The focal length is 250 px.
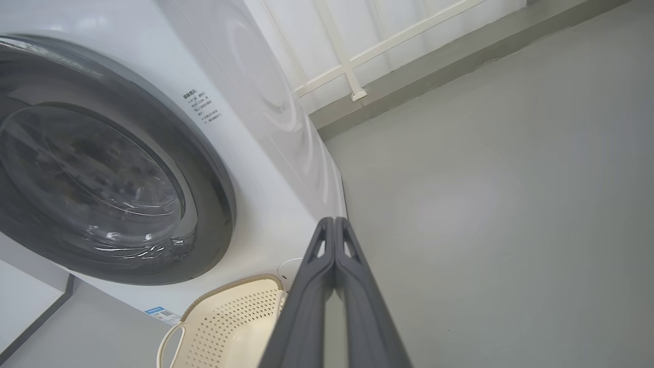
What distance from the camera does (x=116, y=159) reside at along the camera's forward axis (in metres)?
0.403

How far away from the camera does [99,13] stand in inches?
11.07

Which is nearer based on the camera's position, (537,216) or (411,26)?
(537,216)

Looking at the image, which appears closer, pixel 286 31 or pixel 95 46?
pixel 95 46

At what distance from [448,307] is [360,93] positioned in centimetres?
109.0

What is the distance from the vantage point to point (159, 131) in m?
0.344

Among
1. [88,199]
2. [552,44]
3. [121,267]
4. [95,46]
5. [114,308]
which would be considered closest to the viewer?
[95,46]

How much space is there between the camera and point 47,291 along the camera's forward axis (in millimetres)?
1400

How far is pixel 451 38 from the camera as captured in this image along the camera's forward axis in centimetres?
124.5

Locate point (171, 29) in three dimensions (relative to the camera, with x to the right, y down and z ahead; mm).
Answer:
(-187, -211, 298)

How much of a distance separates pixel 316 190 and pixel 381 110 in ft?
2.581

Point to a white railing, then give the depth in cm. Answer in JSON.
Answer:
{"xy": [347, 69], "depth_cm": 123.1}

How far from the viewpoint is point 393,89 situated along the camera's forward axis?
1165 millimetres

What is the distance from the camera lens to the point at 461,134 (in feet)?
2.710

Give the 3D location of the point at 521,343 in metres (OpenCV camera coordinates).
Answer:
(0.318, 0.227, 0.386)

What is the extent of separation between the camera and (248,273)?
1.969 ft

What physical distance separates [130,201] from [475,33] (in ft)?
5.099

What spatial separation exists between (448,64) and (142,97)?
1183 mm
